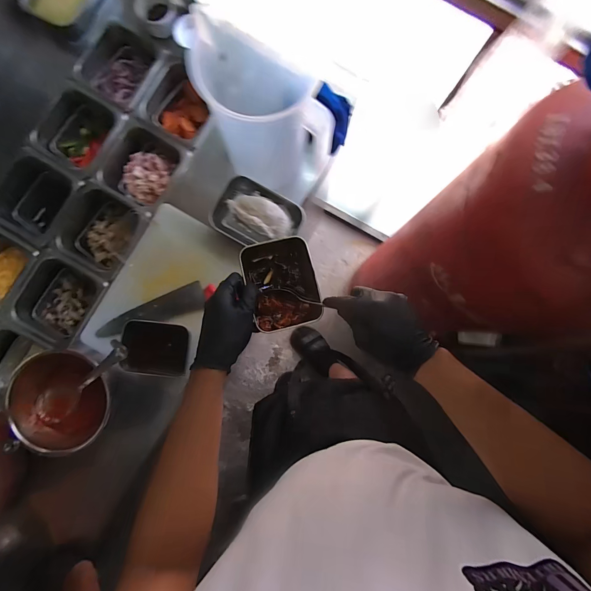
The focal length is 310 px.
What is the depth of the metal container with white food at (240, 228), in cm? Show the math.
Edge pixels: (220, 195), (296, 235)
True size ≈ 17.8 cm
Apparent size = √((296 - 220)² + (235 - 195)²) = 86 px
Distance = focal length · true size / apparent size = 310 · 17.8 / 86 = 64.2 cm
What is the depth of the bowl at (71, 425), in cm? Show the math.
Edge pixels: (56, 350), (56, 456)
True size ≈ 20.8 cm
Apparent size = 456 - 350 = 106 px
Distance = focal length · true size / apparent size = 310 · 20.8 / 106 = 60.8 cm
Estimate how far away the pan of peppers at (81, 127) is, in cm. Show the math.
Edge pixels: (44, 117), (106, 155)
True size ≈ 17.1 cm
Apparent size = √((106 - 44)² + (155 - 117)²) = 73 px
Distance = focal length · true size / apparent size = 310 · 17.1 / 73 = 72.6 cm
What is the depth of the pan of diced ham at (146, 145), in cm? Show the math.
Edge pixels: (160, 130), (121, 196)
True size ≈ 17.6 cm
Apparent size = √((160 - 121)² + (196 - 130)²) = 77 px
Distance = focal length · true size / apparent size = 310 · 17.6 / 77 = 70.9 cm
